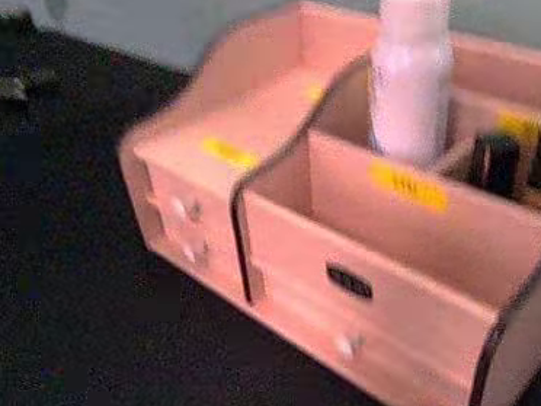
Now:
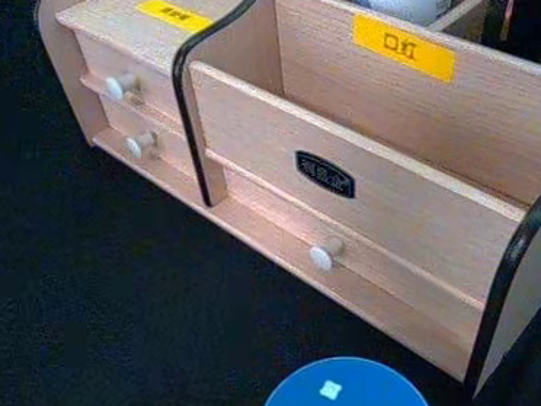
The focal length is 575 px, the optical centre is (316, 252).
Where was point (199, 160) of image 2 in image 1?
[246, 267]
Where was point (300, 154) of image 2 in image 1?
[329, 265]
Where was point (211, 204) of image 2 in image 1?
[252, 301]
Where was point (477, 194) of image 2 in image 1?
[463, 299]
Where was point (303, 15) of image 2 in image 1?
[330, 157]
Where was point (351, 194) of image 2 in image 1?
[369, 296]
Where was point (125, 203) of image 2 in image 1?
[179, 298]
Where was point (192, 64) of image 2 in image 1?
[246, 195]
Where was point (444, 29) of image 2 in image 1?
[439, 171]
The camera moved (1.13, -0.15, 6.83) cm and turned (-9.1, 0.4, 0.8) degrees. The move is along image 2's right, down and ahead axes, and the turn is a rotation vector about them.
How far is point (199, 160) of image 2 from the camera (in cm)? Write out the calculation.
In image 1: (246, 267)
Lens distortion: small
Corrected for the turn = (246, 267) rotated by (9.1, -0.4, -0.8) degrees = (241, 176)
Disparity in x = 241 - 199 = 42 px
Pixels from centre = 241 - 316 = -75 px
Depth = (focal length * move right - pixels from centre * move ahead) / disparity = (575 * 1.13 - (-75) * 6.83) / 42 = (649.75 - (-512.25)) / 42 = 1162 / 42 = 27.7 cm
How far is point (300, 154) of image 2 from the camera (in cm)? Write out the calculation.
In image 1: (329, 265)
Lens distortion: small
Corrected for the turn = (329, 265) rotated by (9.1, -0.4, -0.8) degrees = (325, 173)
Disparity in x = 325 - 300 = 25 px
Pixels from centre = 325 - 316 = 9 px
Depth = (focal length * move right - pixels from centre * move ahead) / disparity = (575 * 1.13 - 9 * 6.83) / 25 = (649.75 - 61.47) / 25 = 588.28 / 25 = 23.5 cm
